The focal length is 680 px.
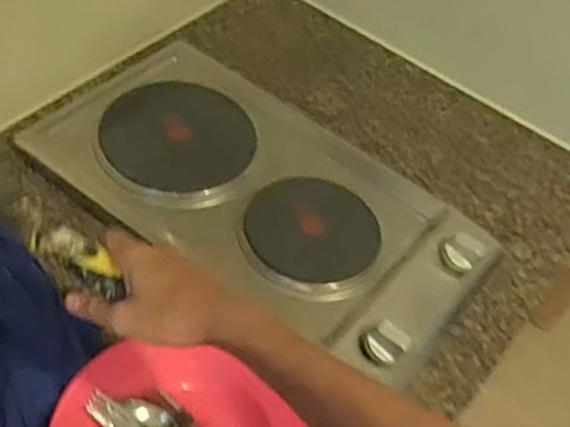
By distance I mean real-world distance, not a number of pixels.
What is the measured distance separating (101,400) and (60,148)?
12.44 inches

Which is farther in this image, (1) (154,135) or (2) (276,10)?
(2) (276,10)

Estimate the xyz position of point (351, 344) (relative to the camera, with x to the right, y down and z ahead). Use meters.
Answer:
(0.063, 0.126, 0.653)

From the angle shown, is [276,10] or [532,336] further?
[532,336]

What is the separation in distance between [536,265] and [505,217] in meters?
0.068

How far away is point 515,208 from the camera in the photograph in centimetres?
82.9

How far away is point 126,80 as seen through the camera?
0.843m

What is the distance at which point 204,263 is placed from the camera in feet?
2.338

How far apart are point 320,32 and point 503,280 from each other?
441mm

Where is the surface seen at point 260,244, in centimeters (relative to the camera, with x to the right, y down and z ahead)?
(-2.5, 3.2, 71.4)

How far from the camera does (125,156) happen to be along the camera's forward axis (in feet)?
2.543

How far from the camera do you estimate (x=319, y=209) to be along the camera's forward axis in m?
0.767

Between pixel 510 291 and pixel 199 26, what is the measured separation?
1.747ft

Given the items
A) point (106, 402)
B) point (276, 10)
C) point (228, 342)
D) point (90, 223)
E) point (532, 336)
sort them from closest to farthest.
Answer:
point (228, 342)
point (106, 402)
point (90, 223)
point (276, 10)
point (532, 336)

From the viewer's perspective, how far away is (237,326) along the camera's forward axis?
0.435 m

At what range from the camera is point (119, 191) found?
741mm

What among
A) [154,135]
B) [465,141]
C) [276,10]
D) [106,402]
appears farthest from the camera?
[276,10]

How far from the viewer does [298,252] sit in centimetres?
71.3

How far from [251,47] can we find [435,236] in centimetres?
38.4

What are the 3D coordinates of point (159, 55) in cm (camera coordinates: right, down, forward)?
(-16.1, -20.2, 88.4)

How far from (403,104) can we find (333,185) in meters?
0.203

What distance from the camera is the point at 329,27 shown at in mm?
998

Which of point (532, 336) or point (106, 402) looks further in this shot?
point (532, 336)
